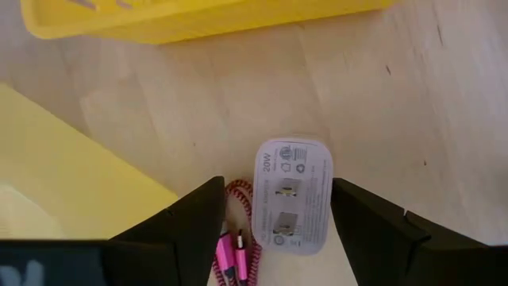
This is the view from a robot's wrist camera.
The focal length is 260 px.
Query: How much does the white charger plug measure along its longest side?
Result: 4.2 cm
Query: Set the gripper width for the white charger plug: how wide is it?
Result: 2.8 cm
